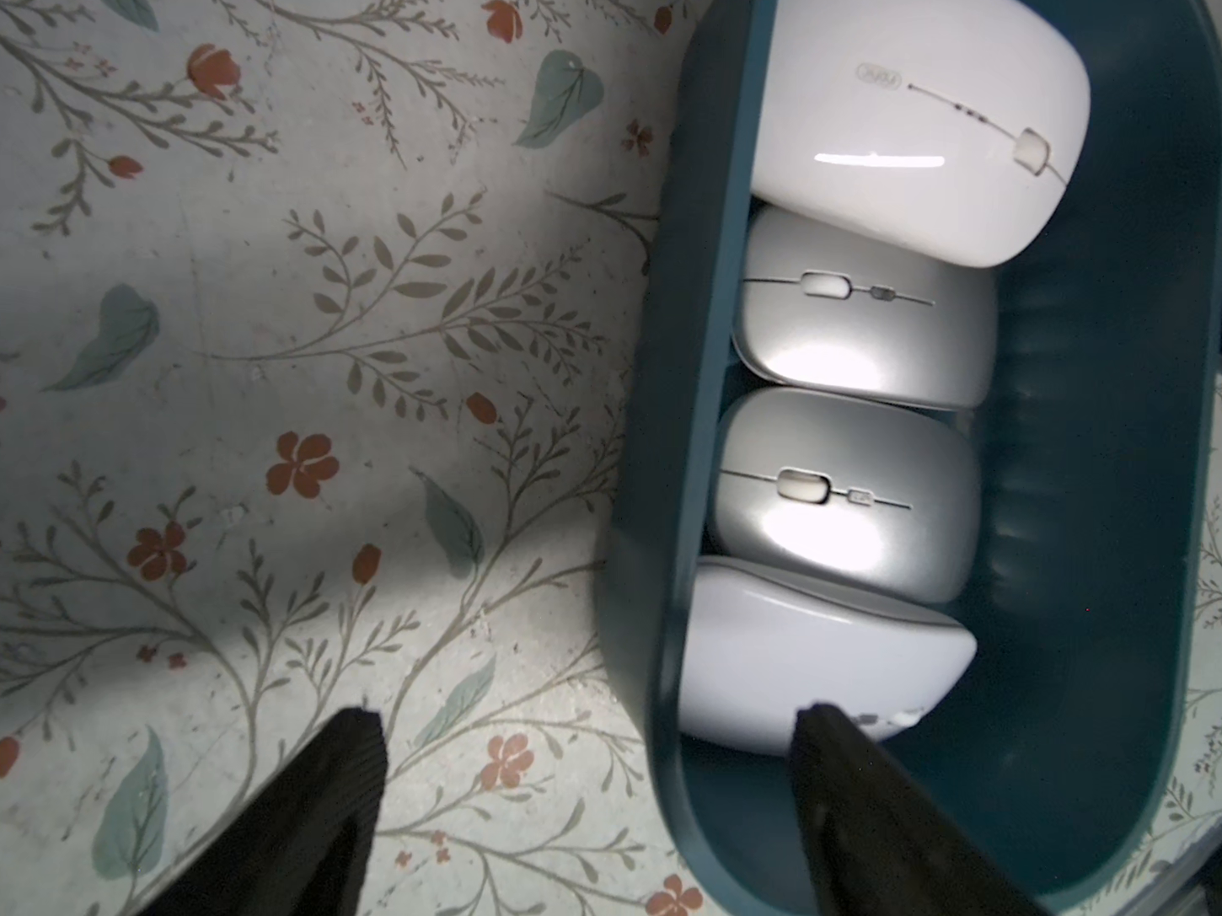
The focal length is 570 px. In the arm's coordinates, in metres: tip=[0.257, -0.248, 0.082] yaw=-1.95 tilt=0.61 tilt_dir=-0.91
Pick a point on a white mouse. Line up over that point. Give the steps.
White mouse: pixel (791, 640)
Spot straight below the gripper: (497, 616)
Gap right in the image ~ 0.070 m
Gap up in the image ~ -0.002 m
Image right, in the arm's axes = (cos(yaw), sin(yaw)) = (cos(-1.95), sin(-1.95)) = (-0.370, -0.929)
Image up, in the arm's axes = (-sin(yaw), cos(yaw)) = (0.929, -0.370)
Move = gap right * image right + gap up * image up = 0.070 * (-0.370, -0.929) + (-0.002) * (0.929, -0.370) = (-0.028, -0.064) m
Goal = tip + move = (0.257, -0.248) + (-0.028, -0.064) = (0.229, -0.312) m
Length of the move = sqrt((-0.028)**2 + (-0.064)**2) = 0.070 m
Lined up before moving (within 0.02 m)? 0.070 >= 0.02, so no
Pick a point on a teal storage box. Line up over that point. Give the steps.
Teal storage box: pixel (1038, 756)
Spot straight below the gripper: (497, 616)
Gap right in the image ~ 0.154 m
Gap up in the image ~ -0.042 m
Image right, in the arm's axes = (cos(yaw), sin(yaw)) = (cos(-1.95), sin(-1.95)) = (-0.370, -0.929)
Image up, in the arm's axes = (-sin(yaw), cos(yaw)) = (0.929, -0.370)
Move = gap right * image right + gap up * image up = 0.154 * (-0.370, -0.929) + (-0.042) * (0.929, -0.370) = (-0.096, -0.128) m
Goal = tip + move = (0.257, -0.248) + (-0.096, -0.128) = (0.161, -0.376) m
Length of the move = sqrt((-0.096)**2 + (-0.128)**2) = 0.160 m
Lined up before moving (within 0.02 m)? 0.160 >= 0.02, so no
